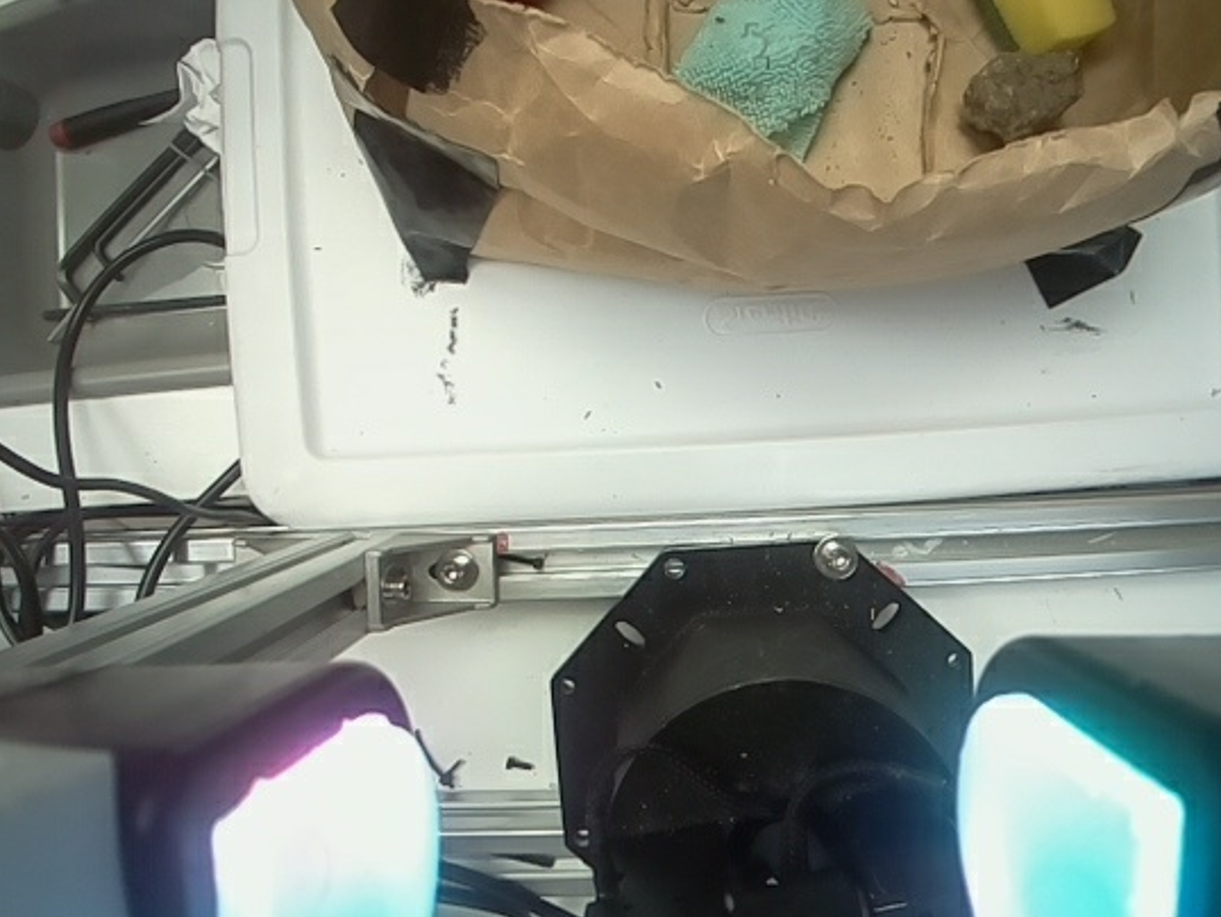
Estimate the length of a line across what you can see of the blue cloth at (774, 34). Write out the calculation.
Actual size ≈ 4.9 cm
Edges: (723, 1), (840, 76)
Apparent size = sqrt((840 - 723)^2 + (76 - 1)^2) = 139 px
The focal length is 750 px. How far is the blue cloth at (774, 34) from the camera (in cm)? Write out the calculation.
Depth = focal length * actual size / apparent size = 750 * 4.9 / 139 = 26.4 cm
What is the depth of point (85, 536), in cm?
32.4
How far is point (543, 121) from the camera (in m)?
0.175
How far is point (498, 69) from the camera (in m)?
0.172
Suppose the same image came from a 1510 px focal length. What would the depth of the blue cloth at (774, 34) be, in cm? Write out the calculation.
Depth = focal length * actual size / apparent size = 1510 * 4.9 / 139 = 53.2 cm
